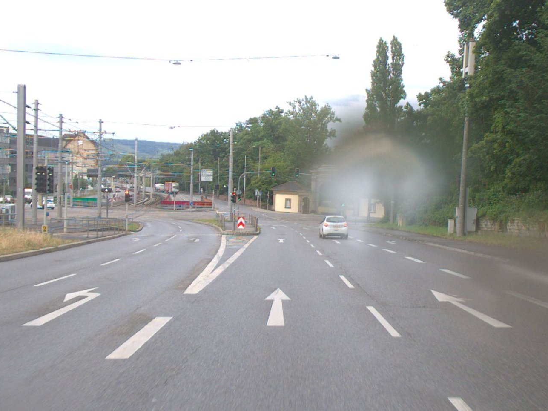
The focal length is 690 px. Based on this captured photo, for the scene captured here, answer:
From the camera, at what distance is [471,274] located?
660 inches

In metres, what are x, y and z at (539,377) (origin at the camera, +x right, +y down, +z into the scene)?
(2.47, 1.52, 6.24)

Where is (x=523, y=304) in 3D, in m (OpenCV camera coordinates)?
(4.27, 1.62, 11.52)

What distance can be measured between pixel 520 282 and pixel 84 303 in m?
9.23

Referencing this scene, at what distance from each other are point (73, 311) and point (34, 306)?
1076 mm

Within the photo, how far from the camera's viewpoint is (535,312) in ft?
34.0

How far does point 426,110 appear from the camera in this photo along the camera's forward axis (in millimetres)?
57181

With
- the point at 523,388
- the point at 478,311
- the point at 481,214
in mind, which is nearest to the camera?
the point at 523,388

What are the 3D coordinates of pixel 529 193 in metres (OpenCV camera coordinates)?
(14.66, -0.68, 38.83)

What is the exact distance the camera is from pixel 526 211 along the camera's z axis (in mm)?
34208

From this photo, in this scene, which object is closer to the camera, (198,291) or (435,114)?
(198,291)

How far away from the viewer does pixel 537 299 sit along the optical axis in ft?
40.1

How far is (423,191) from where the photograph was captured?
72776 mm

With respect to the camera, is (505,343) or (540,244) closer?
(505,343)

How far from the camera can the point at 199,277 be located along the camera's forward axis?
1602 centimetres

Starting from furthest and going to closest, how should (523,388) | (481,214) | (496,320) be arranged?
1. (481,214)
2. (496,320)
3. (523,388)

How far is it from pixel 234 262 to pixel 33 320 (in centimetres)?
1068

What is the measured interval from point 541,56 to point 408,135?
1372 inches

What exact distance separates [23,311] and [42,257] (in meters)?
12.6

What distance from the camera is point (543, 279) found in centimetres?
1553

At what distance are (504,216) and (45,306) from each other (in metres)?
31.6

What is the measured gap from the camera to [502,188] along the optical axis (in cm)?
4376

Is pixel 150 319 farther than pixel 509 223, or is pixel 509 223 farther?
pixel 509 223
